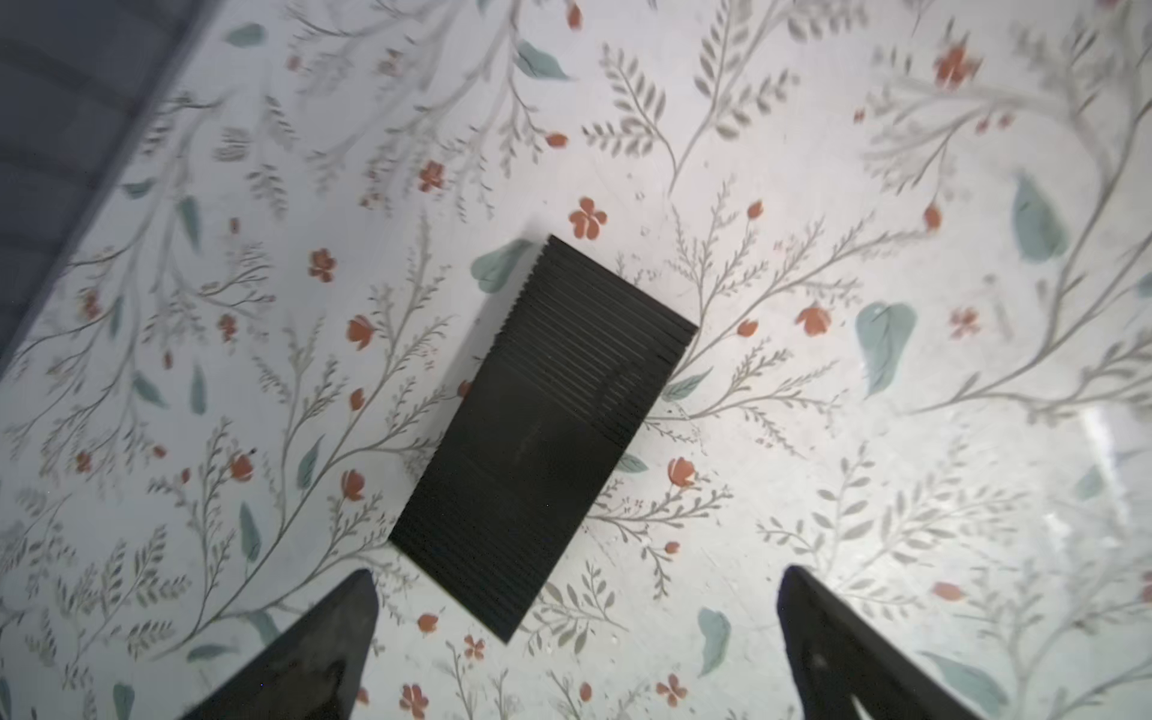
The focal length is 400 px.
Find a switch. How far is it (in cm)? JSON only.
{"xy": [549, 431], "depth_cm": 16.1}
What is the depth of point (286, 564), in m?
0.221
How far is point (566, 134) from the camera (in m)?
0.181
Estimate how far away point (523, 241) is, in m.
0.187
